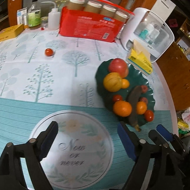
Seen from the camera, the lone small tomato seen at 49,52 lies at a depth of 10 inches.
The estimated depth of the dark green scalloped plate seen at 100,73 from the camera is 10 inches.
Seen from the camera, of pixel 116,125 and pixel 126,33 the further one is pixel 126,33.
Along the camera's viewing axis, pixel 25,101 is 7 inches out.
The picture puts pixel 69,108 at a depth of 8 inches.
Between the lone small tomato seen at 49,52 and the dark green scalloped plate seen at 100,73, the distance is 7 inches.
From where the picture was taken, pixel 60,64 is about 10 inches away.
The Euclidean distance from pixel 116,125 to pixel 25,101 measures 10 inches.
